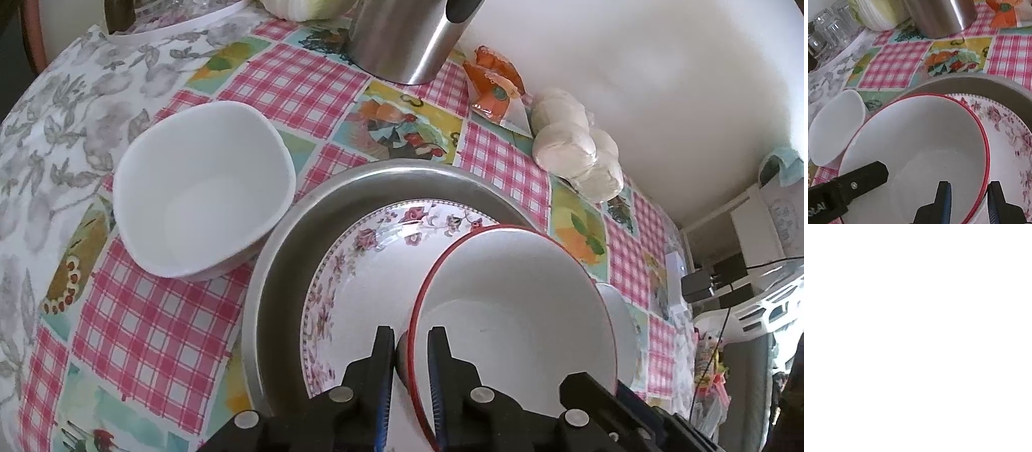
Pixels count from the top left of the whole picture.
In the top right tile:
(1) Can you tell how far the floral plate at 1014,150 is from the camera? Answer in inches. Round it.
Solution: In this image, the depth of the floral plate at 1014,150 is roughly 7 in.
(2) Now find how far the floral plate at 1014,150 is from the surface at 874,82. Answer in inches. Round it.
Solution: Straight-line distance, the surface at 874,82 to the floral plate at 1014,150: 12 in.
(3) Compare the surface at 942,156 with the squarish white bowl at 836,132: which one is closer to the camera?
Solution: Between the surface at 942,156 and the squarish white bowl at 836,132, the one closer to the camera is the surface at 942,156.
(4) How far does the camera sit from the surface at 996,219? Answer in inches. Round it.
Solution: Looking through the camera, the surface at 996,219 is about 3 in away.
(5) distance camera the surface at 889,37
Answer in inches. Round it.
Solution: In camera coordinates, the surface at 889,37 has a depth of 19 in.
